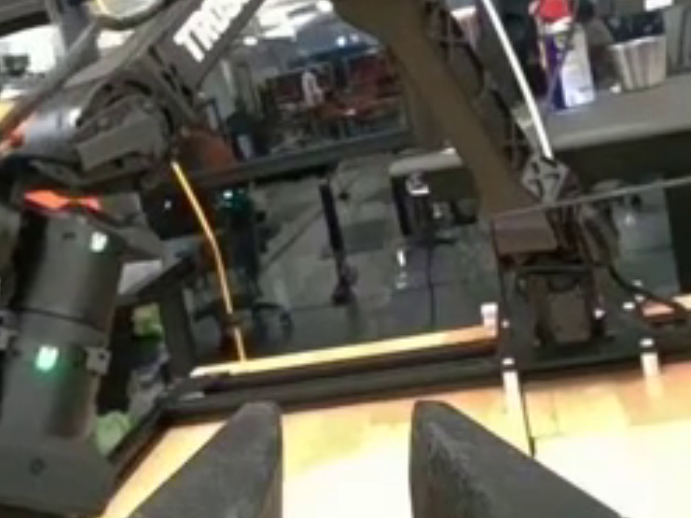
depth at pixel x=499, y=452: 91 mm.
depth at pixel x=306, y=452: 707 mm.
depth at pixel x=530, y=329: 800 mm.
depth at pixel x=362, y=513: 525 mm.
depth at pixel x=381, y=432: 718 mm.
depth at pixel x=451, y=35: 640 mm.
